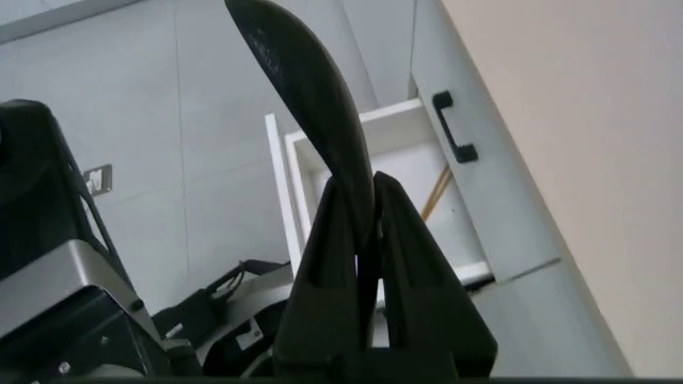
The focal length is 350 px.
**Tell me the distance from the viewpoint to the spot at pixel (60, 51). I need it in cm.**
about 157.6 cm

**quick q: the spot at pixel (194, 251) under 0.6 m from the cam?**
no

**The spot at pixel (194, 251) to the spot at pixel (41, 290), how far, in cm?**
about 87.4 cm

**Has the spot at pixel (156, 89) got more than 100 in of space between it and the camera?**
no

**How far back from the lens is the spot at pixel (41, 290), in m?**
about 0.292 m

